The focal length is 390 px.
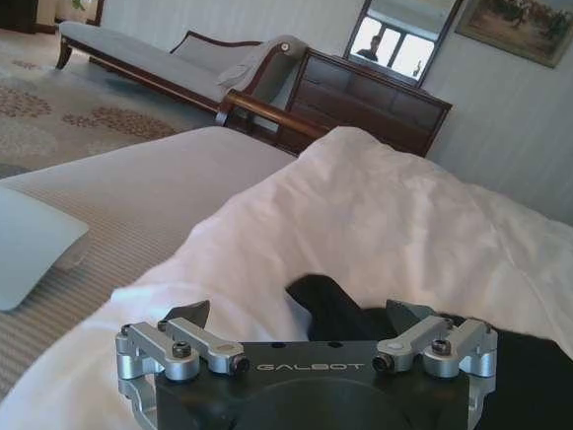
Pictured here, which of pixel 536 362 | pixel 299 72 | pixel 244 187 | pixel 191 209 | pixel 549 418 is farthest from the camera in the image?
pixel 299 72

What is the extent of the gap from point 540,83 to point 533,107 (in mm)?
179

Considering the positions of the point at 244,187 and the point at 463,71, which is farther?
the point at 463,71

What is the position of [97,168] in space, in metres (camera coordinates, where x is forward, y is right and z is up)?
(0.854, -0.420, 0.104)

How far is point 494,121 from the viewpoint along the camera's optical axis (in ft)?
10.57

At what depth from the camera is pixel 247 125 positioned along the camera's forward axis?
141.66 inches

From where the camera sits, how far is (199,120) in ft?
10.78

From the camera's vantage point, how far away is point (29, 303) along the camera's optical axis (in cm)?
46.6

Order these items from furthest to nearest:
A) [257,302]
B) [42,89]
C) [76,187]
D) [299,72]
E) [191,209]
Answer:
1. [299,72]
2. [42,89]
3. [191,209]
4. [76,187]
5. [257,302]

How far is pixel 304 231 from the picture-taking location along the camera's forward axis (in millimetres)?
474

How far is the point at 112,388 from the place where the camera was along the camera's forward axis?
0.20 m

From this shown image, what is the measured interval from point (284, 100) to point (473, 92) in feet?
5.09

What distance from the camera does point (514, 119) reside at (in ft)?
10.45

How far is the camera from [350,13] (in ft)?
10.56

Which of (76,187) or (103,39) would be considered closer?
(76,187)

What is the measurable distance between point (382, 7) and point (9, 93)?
8.962 feet

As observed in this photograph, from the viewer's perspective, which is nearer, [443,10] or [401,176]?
[401,176]

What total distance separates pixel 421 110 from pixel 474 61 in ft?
2.38

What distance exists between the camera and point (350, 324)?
32.4 cm

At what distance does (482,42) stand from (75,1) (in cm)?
442.6

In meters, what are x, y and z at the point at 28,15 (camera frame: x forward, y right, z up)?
(3.744, -2.523, 1.951)

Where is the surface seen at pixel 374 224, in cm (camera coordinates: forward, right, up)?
(65.9, 14.7, -1.6)

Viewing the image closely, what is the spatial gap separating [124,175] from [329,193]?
491 mm
